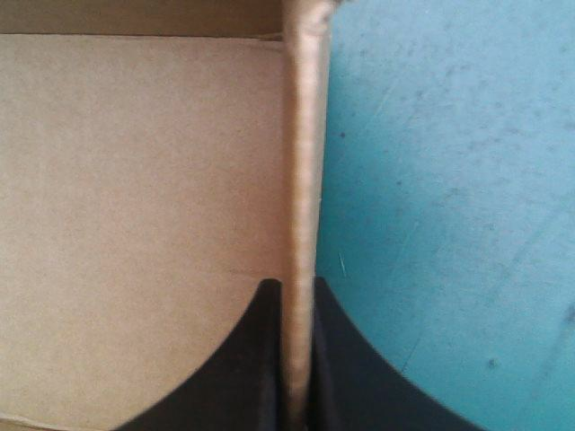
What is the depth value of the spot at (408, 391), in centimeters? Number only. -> 7.0
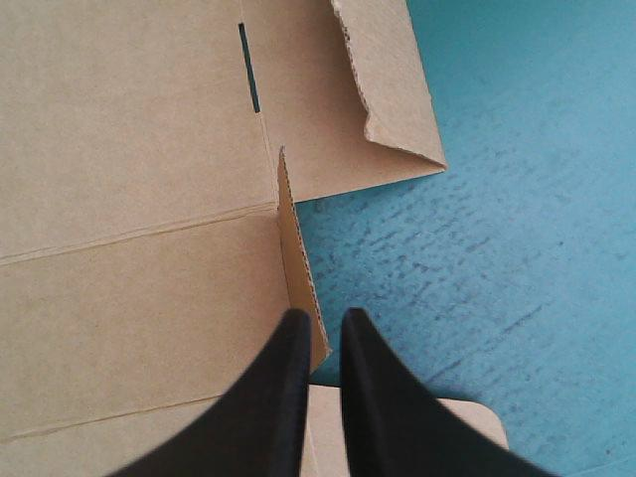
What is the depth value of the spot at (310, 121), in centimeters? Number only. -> 29.7
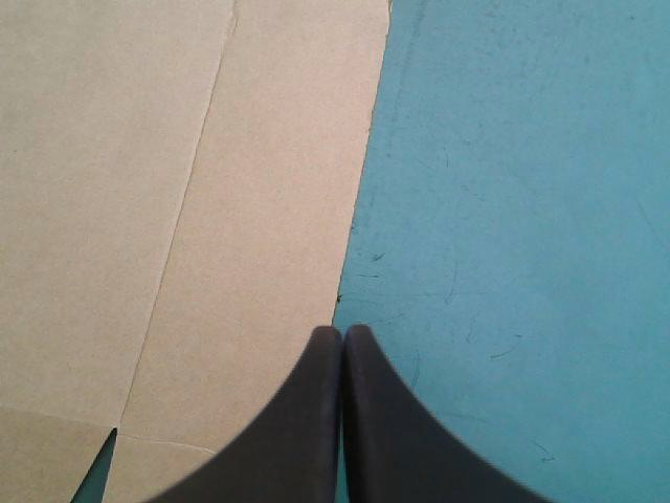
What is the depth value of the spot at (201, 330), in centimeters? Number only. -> 29.0
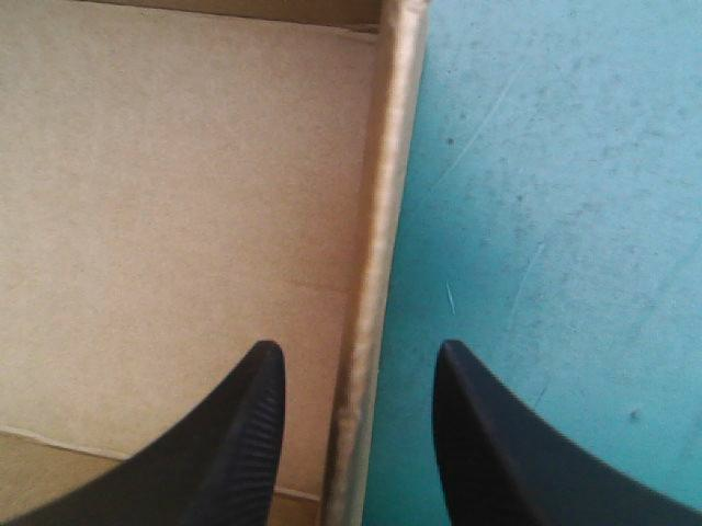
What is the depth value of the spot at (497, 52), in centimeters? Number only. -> 18.5
